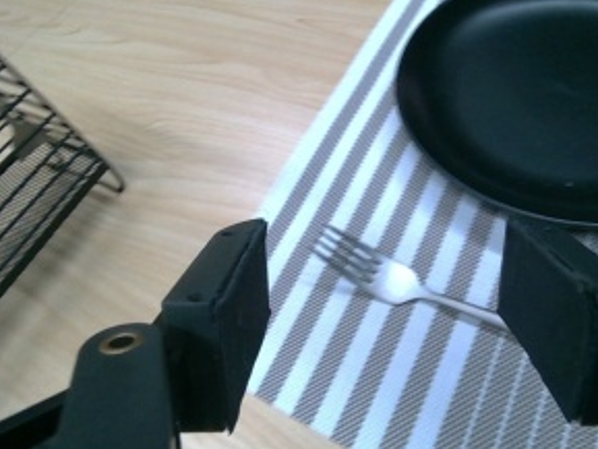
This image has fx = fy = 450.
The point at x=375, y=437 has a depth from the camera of 8.3 in.
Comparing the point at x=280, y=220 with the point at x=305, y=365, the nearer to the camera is the point at x=305, y=365.
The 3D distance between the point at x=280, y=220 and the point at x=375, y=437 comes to 5.3 in.
